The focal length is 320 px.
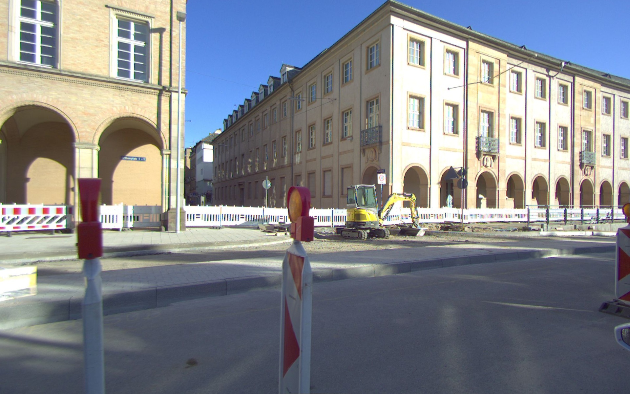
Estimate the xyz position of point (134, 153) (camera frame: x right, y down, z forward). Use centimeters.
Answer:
(-916, -219, 1615)

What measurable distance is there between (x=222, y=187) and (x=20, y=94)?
153 feet

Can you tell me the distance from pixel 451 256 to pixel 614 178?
1475 inches

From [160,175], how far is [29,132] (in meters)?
6.28

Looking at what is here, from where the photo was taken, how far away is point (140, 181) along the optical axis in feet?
53.6

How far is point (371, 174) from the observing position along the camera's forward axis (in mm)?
23179

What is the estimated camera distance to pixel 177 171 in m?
13.6

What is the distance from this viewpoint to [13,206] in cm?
1159

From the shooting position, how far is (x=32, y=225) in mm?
11957

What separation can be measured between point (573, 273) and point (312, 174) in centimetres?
2322

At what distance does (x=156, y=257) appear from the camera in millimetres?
8722

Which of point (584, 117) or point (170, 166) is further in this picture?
point (584, 117)

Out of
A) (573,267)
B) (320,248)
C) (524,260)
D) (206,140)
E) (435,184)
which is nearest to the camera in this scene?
(573,267)

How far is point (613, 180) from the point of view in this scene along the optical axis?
109 ft

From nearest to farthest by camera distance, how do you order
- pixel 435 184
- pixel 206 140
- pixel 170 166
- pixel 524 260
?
pixel 524 260 < pixel 170 166 < pixel 435 184 < pixel 206 140

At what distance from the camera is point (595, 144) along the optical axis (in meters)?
31.7

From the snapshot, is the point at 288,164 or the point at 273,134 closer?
the point at 288,164

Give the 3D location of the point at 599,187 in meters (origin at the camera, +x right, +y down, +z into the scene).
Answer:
(29.16, -1.15, 33.40)

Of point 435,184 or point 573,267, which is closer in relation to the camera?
point 573,267

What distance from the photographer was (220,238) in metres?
11.5

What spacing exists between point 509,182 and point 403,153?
52.6 ft

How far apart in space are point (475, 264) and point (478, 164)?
19.0 metres

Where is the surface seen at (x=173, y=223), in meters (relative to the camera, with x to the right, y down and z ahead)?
(-5.99, 0.98, 13.46)
